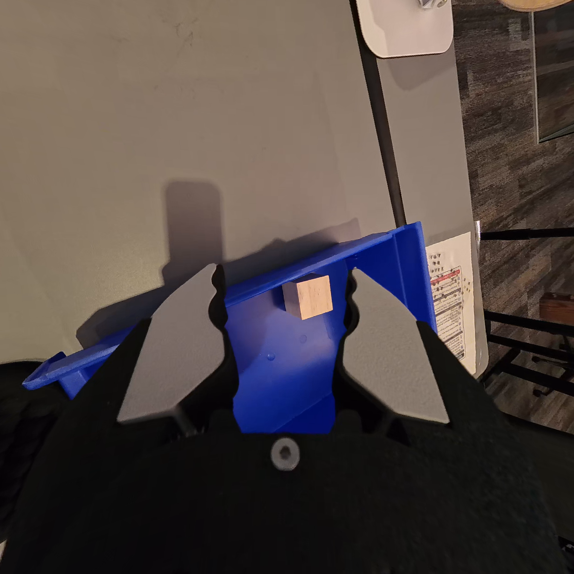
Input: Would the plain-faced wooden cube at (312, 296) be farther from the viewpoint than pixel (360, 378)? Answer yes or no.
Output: Yes.
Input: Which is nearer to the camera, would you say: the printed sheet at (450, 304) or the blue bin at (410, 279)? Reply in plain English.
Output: In this photo, of the printed sheet at (450, 304) and the blue bin at (410, 279), the one closer to the camera is the blue bin.
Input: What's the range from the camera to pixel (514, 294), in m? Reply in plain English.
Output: Relative to the camera, pixel (514, 294) sits at a depth of 1.97 m.
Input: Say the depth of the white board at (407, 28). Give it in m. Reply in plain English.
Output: Relative to the camera, the white board at (407, 28) sits at a depth of 0.30 m.
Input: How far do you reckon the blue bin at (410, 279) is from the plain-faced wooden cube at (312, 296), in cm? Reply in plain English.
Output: Going straight from the blue bin at (410, 279) to the plain-faced wooden cube at (312, 296) covers 10 cm.
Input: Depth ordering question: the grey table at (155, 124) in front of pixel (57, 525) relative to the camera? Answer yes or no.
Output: No.
